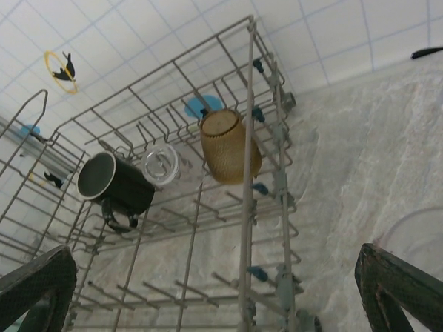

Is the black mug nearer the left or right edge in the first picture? left
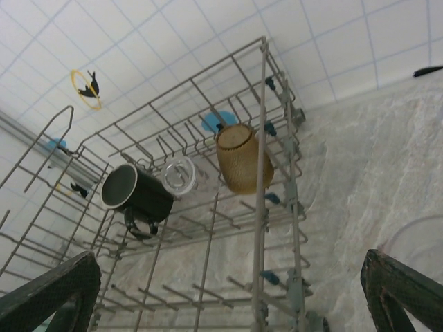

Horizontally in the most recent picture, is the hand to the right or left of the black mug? right
